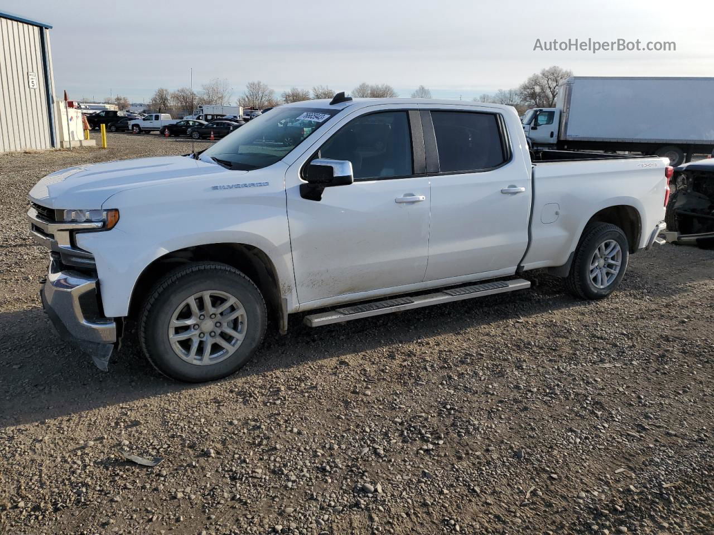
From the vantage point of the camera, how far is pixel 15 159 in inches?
778

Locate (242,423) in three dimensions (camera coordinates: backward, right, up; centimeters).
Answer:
(-363, -70, -96)

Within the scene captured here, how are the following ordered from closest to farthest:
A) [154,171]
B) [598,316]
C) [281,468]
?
[281,468] → [154,171] → [598,316]

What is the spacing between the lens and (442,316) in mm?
5613

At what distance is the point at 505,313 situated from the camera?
5.76m

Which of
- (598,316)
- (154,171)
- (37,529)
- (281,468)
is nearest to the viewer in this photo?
(37,529)

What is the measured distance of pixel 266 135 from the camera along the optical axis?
4746 millimetres

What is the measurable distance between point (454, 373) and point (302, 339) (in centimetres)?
135

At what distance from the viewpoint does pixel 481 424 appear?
3.66 meters

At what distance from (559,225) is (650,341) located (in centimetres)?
129

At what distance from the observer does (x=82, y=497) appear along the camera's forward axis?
2.92m

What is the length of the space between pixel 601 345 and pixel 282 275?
2735 mm

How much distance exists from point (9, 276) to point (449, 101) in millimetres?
4859

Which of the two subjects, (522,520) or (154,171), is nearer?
(522,520)

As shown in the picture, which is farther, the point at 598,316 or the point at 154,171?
the point at 598,316

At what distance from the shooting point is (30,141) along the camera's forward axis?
23.1m

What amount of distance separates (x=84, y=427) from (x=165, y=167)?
1.90 metres

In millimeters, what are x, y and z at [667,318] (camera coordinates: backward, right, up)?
(-5621, 2949, -484)

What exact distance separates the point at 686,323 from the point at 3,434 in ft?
18.1

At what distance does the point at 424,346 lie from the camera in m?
4.87

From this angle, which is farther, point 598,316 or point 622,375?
point 598,316

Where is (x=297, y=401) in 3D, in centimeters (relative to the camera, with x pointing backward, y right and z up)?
(-394, -39, -89)

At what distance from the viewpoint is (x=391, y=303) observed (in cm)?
473
